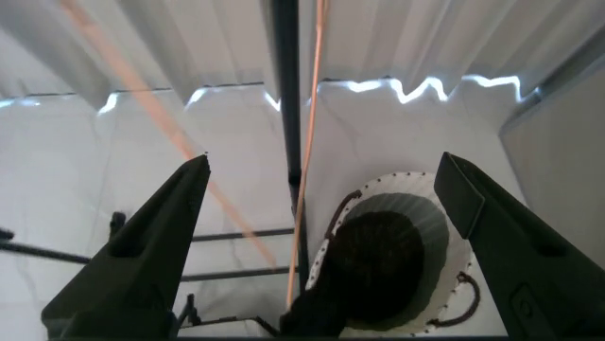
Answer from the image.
Quick one: the spot at 97,53 or the spot at 131,110, which is farther out from the camera? Use a full sentence. Seen from the camera, of the spot at 131,110 and the spot at 97,53 the further one is the spot at 131,110.
As seen in the photo, which lies farther from the camera: the spot at 159,179 or the spot at 364,224? Use a full sentence. Seen from the camera, of the spot at 159,179 and the spot at 364,224 the further one is the spot at 159,179.
Are the camera and the spot at 19,306 separated by more than 3 metres? no
Depth to the spot at 256,115, please. Use a full sentence. The distance from the camera to the spot at 256,115 is 1.37 metres.
Tell me how far it is between the spot at 159,179 and the spot at 19,306. Use a full sentence. The real-world distance between the spot at 159,179 and the spot at 19,306 is approximately 0.64 metres.
How far from the camera would you say the spot at 406,64 is? Use a full sentence. The spot at 406,64 lies at roughly 1.30 metres from the camera.
